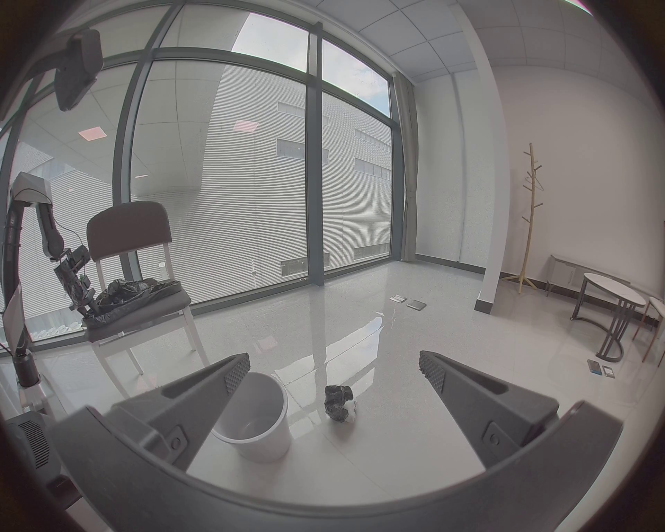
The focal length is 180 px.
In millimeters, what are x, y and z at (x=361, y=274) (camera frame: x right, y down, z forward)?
(339, 79, 2078)

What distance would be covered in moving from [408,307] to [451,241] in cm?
156.0

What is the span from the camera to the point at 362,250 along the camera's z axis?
7.458ft

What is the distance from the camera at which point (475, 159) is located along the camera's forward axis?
5.517 ft

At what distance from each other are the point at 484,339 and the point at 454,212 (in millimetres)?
1870

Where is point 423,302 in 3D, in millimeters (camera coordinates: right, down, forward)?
(742, 285, 1349)

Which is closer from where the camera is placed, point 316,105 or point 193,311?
point 193,311

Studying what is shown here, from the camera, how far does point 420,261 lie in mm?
2594

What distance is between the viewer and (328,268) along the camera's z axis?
196.9cm

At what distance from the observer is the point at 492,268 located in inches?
40.73

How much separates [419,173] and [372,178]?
0.829 meters

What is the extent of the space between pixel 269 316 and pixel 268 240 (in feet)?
2.161

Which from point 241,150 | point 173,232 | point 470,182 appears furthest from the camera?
point 470,182

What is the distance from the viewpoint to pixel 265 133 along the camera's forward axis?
1.244 metres

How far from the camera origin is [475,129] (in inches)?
60.65

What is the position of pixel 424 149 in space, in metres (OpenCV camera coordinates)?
(1.336, -1.696, 2.133)

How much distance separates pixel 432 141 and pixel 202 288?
3.216 m

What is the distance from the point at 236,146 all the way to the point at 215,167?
23.5cm

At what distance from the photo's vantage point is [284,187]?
147.9 cm

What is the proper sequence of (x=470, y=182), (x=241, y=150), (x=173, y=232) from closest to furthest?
(x=173, y=232) → (x=241, y=150) → (x=470, y=182)

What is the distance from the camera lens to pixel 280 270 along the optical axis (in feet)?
5.360

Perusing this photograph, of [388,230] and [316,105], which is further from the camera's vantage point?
[388,230]

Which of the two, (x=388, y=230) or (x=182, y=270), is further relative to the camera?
(x=388, y=230)
